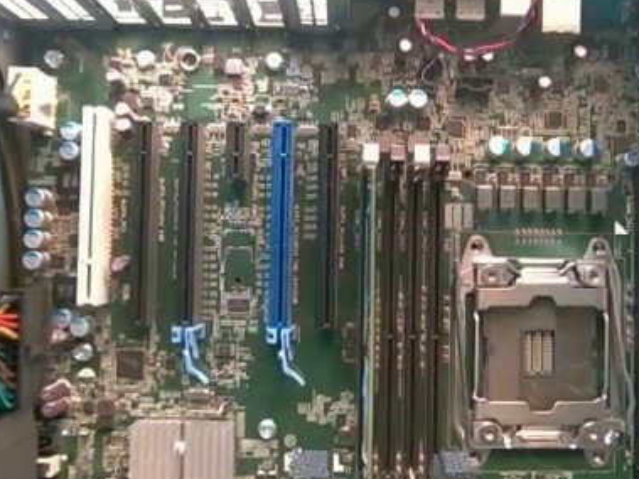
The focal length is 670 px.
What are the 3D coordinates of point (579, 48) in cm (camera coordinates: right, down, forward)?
(11.6, -8.5, 28.7)

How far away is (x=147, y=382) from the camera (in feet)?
0.993

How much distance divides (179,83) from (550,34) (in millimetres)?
166

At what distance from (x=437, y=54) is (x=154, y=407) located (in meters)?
0.204

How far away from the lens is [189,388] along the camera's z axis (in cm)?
30.1

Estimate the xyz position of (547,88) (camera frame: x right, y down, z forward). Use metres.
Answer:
(0.103, -0.068, 0.293)

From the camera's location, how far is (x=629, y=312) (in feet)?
0.975

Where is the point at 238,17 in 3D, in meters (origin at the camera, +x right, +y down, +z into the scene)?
(-0.035, -0.096, 0.285)

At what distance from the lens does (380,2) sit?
29.6cm

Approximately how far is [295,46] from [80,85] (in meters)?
0.100

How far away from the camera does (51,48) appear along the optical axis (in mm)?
305

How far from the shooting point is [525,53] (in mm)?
299

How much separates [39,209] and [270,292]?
4.27 inches

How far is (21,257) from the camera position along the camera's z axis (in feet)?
0.997

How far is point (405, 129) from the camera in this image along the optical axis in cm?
30.0

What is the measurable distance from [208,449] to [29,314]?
0.312ft

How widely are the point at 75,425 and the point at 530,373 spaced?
0.205m

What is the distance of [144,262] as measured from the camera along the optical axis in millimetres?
293
